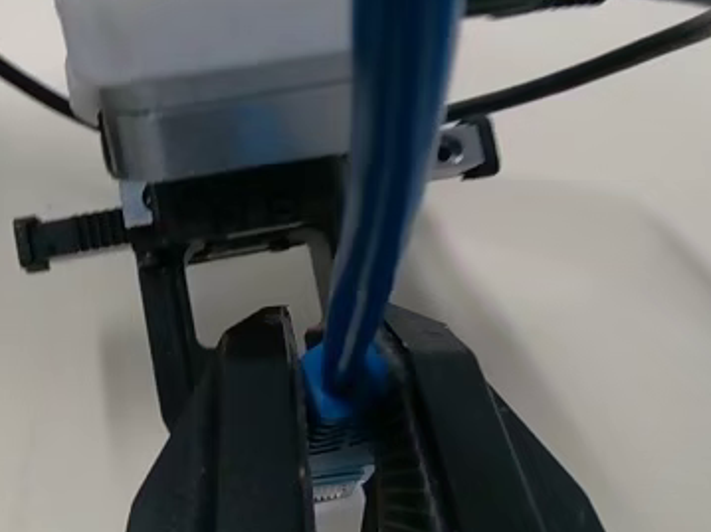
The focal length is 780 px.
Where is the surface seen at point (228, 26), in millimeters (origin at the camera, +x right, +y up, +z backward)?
(-16, 29, -95)

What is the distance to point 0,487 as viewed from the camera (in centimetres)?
18.2

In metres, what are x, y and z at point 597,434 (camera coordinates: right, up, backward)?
(0.055, -0.039, -0.190)

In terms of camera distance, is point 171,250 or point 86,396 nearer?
point 171,250

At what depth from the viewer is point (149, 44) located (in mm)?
95

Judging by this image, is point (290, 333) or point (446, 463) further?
point (290, 333)

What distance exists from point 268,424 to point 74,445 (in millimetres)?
139

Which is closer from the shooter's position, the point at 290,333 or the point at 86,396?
the point at 290,333

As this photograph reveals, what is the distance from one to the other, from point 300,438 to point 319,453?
2.0cm

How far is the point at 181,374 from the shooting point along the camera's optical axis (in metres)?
0.157

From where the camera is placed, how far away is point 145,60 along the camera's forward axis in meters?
0.095

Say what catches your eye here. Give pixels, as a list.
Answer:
- blue cable [405, 60]

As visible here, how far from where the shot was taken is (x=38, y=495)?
18.0 cm

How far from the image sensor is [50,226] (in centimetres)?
16.6

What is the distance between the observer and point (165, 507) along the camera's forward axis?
6.4cm

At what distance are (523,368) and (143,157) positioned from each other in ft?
0.421

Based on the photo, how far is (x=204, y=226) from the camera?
150mm

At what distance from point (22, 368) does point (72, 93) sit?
0.126m
